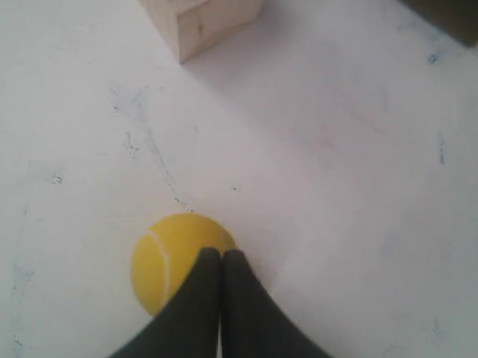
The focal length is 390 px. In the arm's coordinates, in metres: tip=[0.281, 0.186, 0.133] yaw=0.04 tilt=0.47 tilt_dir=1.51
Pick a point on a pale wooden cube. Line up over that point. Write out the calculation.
Pale wooden cube: pixel (191, 25)
Where the gripper would land: (205, 248)
Gap right in the picture: about -0.012 m
Gap up in the picture: about 0.124 m
Picture right, in the arm's axes = (cos(yaw), sin(yaw)) = (cos(0.04), sin(0.04)) = (0.999, 0.040)
Picture up, in the arm's axes = (-sin(yaw), cos(yaw)) = (-0.040, 0.999)
Move = gap right * picture right + gap up * picture up = -0.012 * (0.999, 0.040) + 0.124 * (-0.040, 0.999) = (-0.017, 0.123) m
New position = tip + move = (0.281, 0.186) + (-0.017, 0.123) = (0.264, 0.309) m
Distance to move = sqrt((-0.017)^2 + 0.123^2) = 0.124 m
Lined up already (within 0.02 m)? 0.124 >= 0.02, so no
